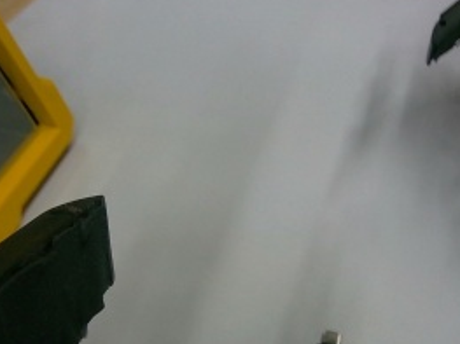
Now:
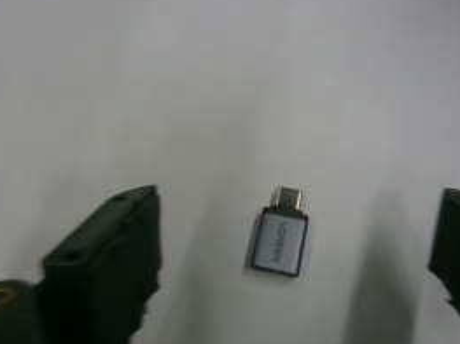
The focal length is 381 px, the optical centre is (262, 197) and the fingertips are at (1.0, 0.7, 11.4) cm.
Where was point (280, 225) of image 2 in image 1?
out of view
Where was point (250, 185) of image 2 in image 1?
[308, 327]
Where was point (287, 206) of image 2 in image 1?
out of view
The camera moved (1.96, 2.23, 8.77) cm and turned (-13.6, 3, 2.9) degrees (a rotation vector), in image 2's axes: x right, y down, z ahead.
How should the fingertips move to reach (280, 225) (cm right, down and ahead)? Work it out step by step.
Match in image 1: out of view, so can't triangulate
Estimated depth ≈ 11.3 cm
Right of the camera = (x - centre x) × depth / focal length = (280 - 262) × 11.3 / 381 = 0.5 cm
Down from the camera = (y - centre y) × depth / focal length = (225 - 197) × 11.3 / 381 = 0.8 cm
From the fingertips = (right, down, depth) - fingertips = (0.5, 0.8, 11.3) - (1.0, 0.7, 11.4) = (-0.5, 0.1, -0.1) cm
Between the fingers? yes
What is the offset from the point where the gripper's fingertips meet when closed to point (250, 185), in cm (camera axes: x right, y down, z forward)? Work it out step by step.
Match in image 1: (308, 327)
Lens distortion: small
Corrected for the turn = (308, 327) rotated by (13.6, -3, -2.9) degrees = (290, 230)
Shift in y = 230 - 185 = 45 px
Pixels from centre = 230 - 197 = 33 px
Depth = (focal length × move down - pixels from centre × move ahead) / shift = (381 × 2.23 - 33 × 8.77) / 45 = (849.63 - 289.41) / 45 = 560.22 / 45 = 12.4 cm
Right of the camera = (x - centre x) × depth / focal length = (250 - 262) × 12.4 / 381 = -0.4 cm
Down from the camera = (y - centre y) × depth / focal length = (185 - 197) × 12.4 / 381 = -0.4 cm
From the fingertips = (right, down, depth) - fingertips = (-0.4, -0.4, 12.4) - (1.0, 0.7, 11.4) = (-1.4, -1.1, 1.0) cm
Between the fingers? maybe
